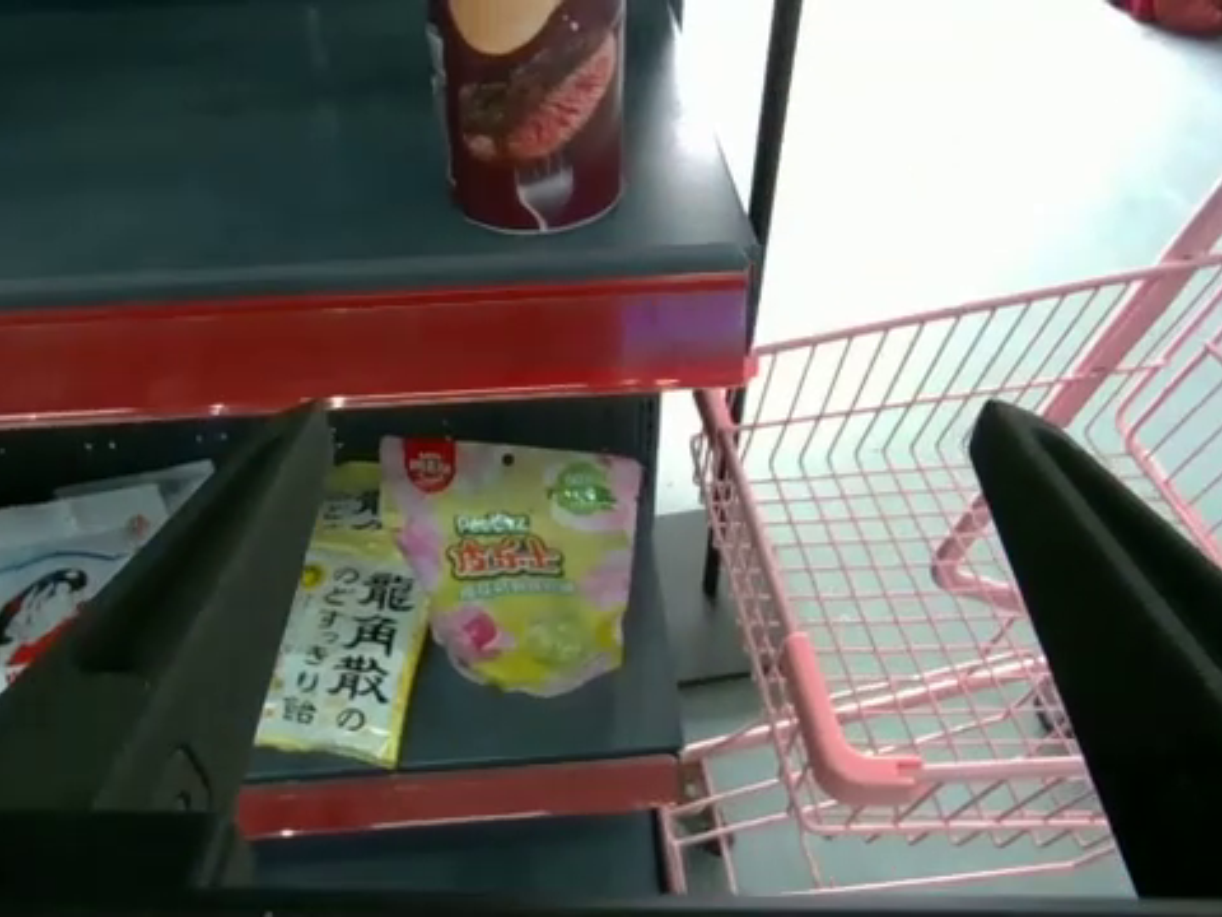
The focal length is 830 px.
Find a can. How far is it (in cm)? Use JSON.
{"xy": [525, 52], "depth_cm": 24.8}
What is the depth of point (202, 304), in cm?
27.7
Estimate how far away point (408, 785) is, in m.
0.59
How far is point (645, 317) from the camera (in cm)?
28.6
